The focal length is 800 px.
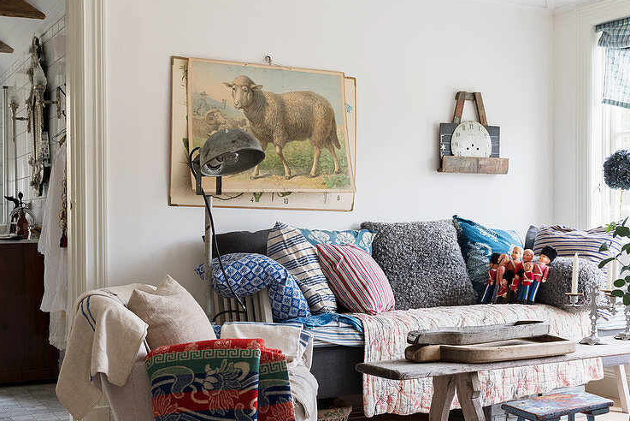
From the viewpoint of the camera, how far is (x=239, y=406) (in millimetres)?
2499

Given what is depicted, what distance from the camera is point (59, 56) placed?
5.20 m

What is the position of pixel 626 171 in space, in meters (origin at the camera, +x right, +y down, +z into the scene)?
(1.77, -0.22, 4.52)

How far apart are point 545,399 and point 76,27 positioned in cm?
275

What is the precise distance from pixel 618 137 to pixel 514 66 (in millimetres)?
804

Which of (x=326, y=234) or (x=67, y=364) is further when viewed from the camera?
(x=326, y=234)

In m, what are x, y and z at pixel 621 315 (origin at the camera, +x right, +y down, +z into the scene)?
(1.65, 0.56, 4.24)

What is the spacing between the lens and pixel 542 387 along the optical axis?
401cm

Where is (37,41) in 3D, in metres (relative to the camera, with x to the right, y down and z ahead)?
(-1.94, -1.18, 5.65)

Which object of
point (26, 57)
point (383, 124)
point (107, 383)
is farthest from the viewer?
point (26, 57)

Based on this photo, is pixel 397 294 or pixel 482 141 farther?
pixel 482 141

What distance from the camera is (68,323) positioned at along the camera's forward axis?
4080mm

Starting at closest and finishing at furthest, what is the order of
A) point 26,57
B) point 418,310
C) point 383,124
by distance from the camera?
point 418,310, point 383,124, point 26,57

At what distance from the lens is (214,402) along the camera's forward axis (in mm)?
2503

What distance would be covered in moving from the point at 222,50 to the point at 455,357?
7.24 feet

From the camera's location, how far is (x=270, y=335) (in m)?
3.07

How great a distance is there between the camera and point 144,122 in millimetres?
4036

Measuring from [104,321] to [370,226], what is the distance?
2164 mm

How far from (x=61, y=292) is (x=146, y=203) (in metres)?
0.99

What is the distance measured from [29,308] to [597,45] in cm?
404

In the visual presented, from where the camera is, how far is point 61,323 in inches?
186

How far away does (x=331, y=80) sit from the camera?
4.52 meters

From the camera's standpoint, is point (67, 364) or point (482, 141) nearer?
point (67, 364)
